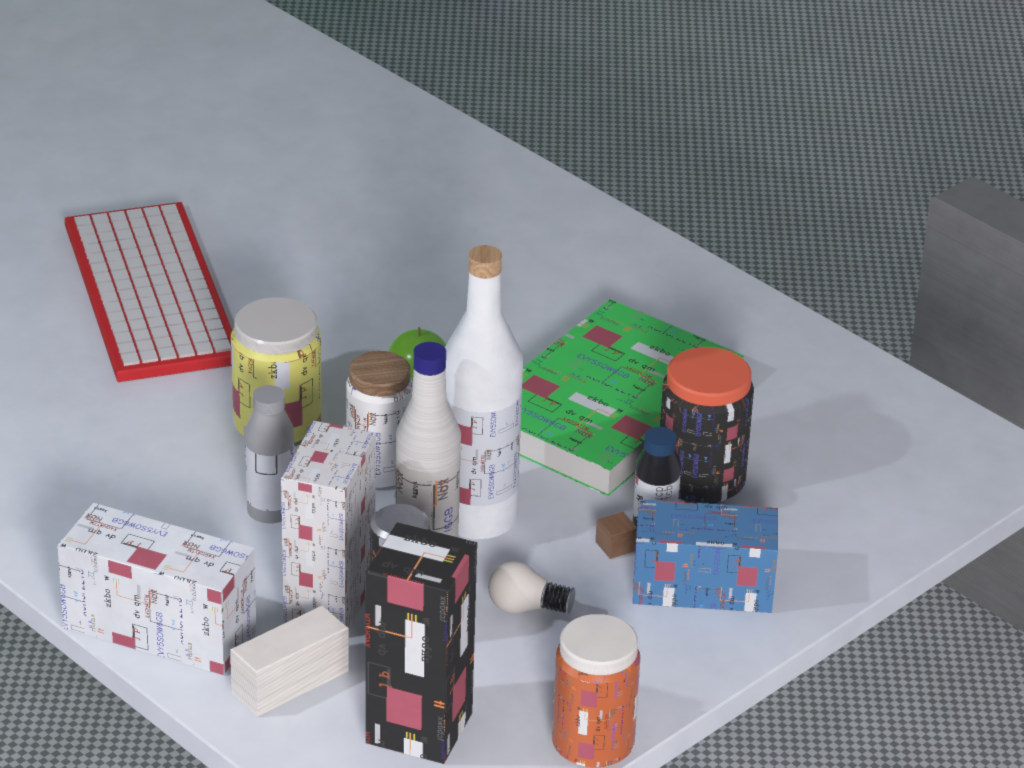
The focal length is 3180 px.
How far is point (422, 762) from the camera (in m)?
2.785
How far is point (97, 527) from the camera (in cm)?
288.1
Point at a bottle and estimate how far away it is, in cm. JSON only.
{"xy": [429, 444], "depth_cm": 291.9}
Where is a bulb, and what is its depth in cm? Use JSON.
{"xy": [527, 590], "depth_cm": 292.5}
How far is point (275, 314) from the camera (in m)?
3.116
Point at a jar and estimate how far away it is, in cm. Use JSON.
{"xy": [379, 404], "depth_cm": 303.5}
